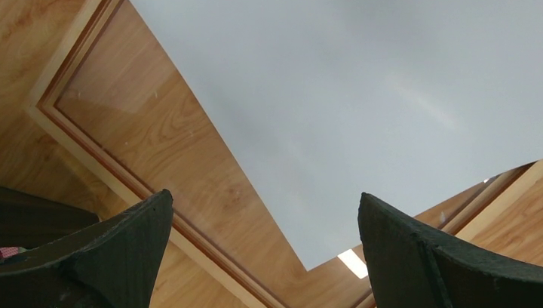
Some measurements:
Prompt: distance from camera to point [154, 179]?
1) 36 cm 2) 73 cm 3) 296 cm 4) 146 cm
Response: 1) 36 cm

Prompt: Looking at this photo, what's the depth of point [292, 159]?
1) 62 cm 2) 34 cm
Response: 2) 34 cm

Prompt: What's the z-distance of point [203, 254] from the camera?
1) 35 cm 2) 56 cm
Response: 1) 35 cm

